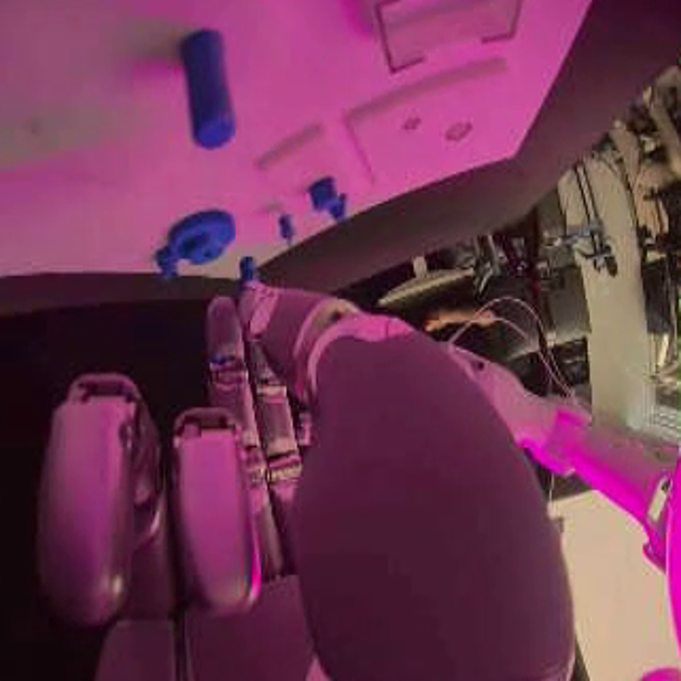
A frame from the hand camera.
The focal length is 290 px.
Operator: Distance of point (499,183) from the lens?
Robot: 35.9 centimeters
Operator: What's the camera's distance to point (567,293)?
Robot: 132.6 centimeters
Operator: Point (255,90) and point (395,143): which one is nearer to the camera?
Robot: point (255,90)
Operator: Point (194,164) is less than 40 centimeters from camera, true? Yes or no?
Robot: yes
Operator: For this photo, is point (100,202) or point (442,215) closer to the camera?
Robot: point (100,202)
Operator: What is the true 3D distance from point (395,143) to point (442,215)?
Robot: 26.7 centimeters
